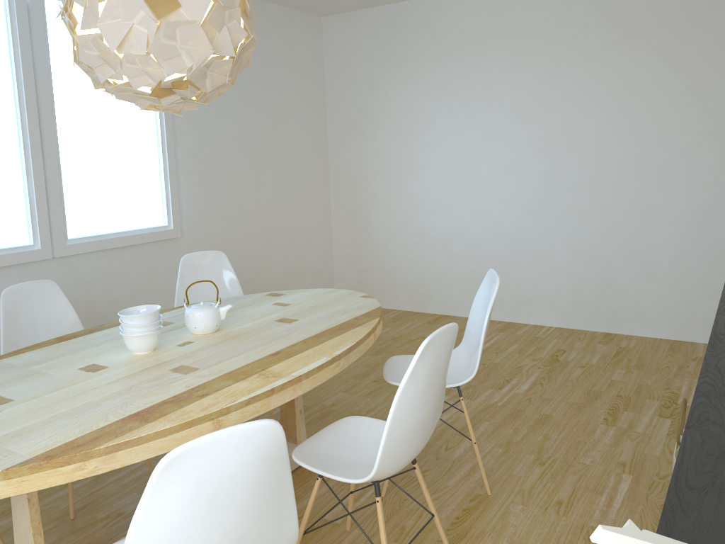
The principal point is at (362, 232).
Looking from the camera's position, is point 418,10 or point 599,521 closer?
point 599,521

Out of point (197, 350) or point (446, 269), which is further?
point (446, 269)

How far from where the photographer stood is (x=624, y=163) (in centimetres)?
456

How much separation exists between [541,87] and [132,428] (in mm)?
4075

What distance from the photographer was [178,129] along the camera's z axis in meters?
4.41

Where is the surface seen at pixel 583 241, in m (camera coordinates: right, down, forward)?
(1.69, 0.07, 4.78)

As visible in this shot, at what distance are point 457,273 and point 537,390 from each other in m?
1.81

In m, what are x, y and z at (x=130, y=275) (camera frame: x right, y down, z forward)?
(-1.52, 0.28, 4.12)

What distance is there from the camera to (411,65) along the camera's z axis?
17.6 feet

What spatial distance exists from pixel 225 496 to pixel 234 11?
1.46 meters

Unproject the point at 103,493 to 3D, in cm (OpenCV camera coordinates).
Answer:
(-113, 113, 273)

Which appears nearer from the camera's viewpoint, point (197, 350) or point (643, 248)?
point (197, 350)

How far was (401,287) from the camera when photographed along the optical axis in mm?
5697

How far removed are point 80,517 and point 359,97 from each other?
4.10 metres

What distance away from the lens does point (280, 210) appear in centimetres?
537

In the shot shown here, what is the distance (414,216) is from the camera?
5.54 metres

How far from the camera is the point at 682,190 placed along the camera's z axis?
4.38 m

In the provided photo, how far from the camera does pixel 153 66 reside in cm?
195

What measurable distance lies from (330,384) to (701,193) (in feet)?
9.32

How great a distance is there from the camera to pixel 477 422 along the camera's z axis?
10.8ft

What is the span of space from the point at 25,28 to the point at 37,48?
11 centimetres

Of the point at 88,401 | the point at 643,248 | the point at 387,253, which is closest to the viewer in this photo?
the point at 88,401

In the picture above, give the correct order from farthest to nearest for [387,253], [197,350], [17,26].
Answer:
[387,253], [17,26], [197,350]
